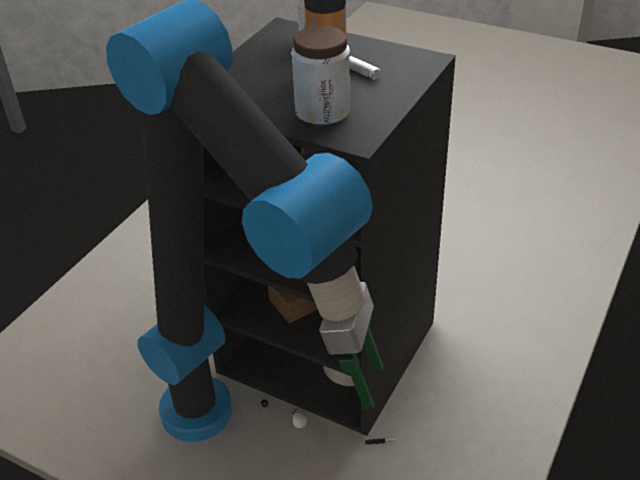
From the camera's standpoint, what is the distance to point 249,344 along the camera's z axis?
1627mm

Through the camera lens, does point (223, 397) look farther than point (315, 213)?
Yes

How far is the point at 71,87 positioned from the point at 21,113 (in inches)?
16.06

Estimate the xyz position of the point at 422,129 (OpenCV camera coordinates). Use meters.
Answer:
(0.156, -0.169, 1.232)

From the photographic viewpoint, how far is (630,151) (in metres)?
2.11

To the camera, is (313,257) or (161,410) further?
(161,410)

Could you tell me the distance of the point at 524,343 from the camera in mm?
1620

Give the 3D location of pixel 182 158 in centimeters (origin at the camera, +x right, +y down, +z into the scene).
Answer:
(-17.7, -10.5, 103.8)

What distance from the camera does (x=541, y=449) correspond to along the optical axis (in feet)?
4.69

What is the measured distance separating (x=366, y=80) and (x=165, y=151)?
356 millimetres

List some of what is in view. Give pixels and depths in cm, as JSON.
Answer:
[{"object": "jar", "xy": [321, 75], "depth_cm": 107.5}]

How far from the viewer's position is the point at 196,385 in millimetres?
1410

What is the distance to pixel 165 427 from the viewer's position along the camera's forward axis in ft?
4.83

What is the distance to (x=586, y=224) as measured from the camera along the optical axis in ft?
6.21

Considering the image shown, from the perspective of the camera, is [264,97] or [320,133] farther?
[264,97]

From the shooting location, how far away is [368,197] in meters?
0.91

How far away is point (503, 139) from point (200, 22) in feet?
4.54

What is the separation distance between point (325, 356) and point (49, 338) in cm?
63.3
